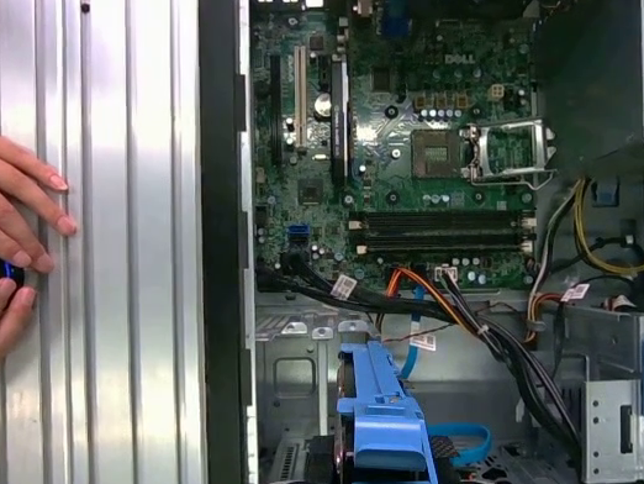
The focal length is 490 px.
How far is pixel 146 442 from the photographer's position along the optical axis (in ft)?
1.434

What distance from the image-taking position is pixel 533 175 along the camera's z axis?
424mm

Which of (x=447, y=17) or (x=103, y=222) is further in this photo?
(x=103, y=222)

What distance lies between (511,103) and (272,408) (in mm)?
342

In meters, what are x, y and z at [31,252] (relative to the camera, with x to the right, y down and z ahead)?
(-0.248, 0.009, 0.428)

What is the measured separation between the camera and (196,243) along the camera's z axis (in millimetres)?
446

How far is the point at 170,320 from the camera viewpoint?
442 millimetres

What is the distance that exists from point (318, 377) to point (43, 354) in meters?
0.248

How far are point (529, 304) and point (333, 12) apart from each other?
0.303m

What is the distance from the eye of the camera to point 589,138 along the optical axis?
348mm

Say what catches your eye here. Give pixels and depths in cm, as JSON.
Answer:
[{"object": "slatted table", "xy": [114, 340], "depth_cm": 44.2}]

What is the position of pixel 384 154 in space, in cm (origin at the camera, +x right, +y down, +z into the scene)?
(5.5, -7.5, 42.9)

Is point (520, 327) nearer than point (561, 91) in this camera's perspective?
No

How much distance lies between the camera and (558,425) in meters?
0.307

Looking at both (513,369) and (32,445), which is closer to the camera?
(513,369)

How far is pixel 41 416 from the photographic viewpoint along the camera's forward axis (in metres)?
0.440

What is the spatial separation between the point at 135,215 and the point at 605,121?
38.5 centimetres

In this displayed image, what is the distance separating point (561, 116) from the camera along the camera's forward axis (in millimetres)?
389
